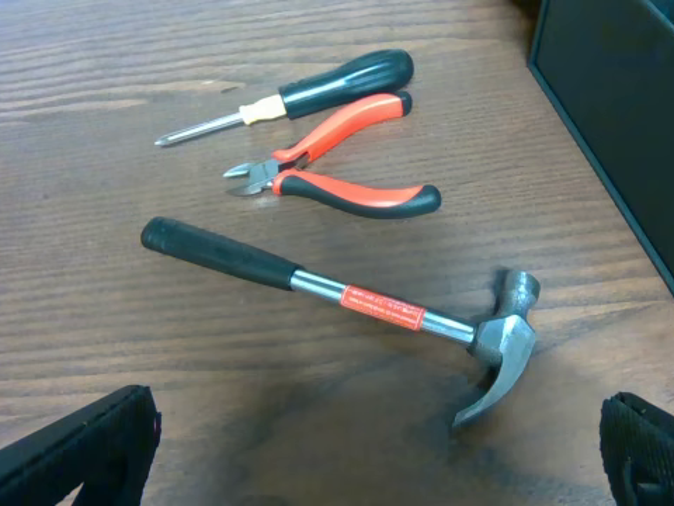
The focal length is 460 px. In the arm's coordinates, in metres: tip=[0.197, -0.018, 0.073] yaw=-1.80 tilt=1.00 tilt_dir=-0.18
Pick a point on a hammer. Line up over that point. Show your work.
Hammer: pixel (497, 338)
Going straight down, the gripper lands at: (395, 462)
Gap right in the image: about 0.041 m
Gap up in the image: about 0.041 m
Image right, in the arm's axes = (cos(yaw), sin(yaw)) = (cos(-1.80), sin(-1.80)) = (-0.227, -0.974)
Image up, in the arm's axes = (-sin(yaw), cos(yaw)) = (0.974, -0.227)
Move = gap right * image right + gap up * image up = 0.041 * (-0.227, -0.974) + 0.041 * (0.974, -0.227) = (0.031, -0.049) m
Target = tip + move = (0.197, -0.018) + (0.031, -0.049) = (0.228, -0.067) m
Length of the move = sqrt(0.031^2 + (-0.049)^2) = 0.058 m
Lined up to begin with (within 0.02 m)? 0.058 >= 0.02, so no
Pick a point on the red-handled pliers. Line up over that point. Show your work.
Red-handled pliers: pixel (369, 203)
Going straight down, the gripper lands at: (395, 462)
Gap right in the image: about -0.010 m
Gap up in the image: about 0.110 m
Image right, in the arm's axes = (cos(yaw), sin(yaw)) = (cos(-1.80), sin(-1.80)) = (-0.227, -0.974)
Image up, in the arm's axes = (-sin(yaw), cos(yaw)) = (0.974, -0.227)
Move = gap right * image right + gap up * image up = -0.010 * (-0.227, -0.974) + 0.110 * (0.974, -0.227) = (0.109, -0.015) m
Target = tip + move = (0.197, -0.018) + (0.109, -0.015) = (0.306, -0.033) m
Length of the move = sqrt(0.109^2 + (-0.015)^2) = 0.110 m
Lined up to begin with (within 0.02 m)? 0.110 >= 0.02, so no
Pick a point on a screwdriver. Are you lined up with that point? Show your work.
Screwdriver: pixel (379, 70)
Going straight down, the gripper lands at: (395, 462)
Gap right in the image: about -0.005 m
Gap up in the image: about 0.195 m
Image right, in the arm's axes = (cos(yaw), sin(yaw)) = (cos(-1.80), sin(-1.80)) = (-0.227, -0.974)
Image up, in the arm's axes = (-sin(yaw), cos(yaw)) = (0.974, -0.227)
Move = gap right * image right + gap up * image up = -0.005 * (-0.227, -0.974) + 0.195 * (0.974, -0.227) = (0.191, -0.039) m
Target = tip + move = (0.197, -0.018) + (0.191, -0.039) = (0.388, -0.057) m
Length of the move = sqrt(0.191^2 + (-0.039)^2) = 0.195 m
Lined up (within 0.02 m)? 0.195 >= 0.02, so no
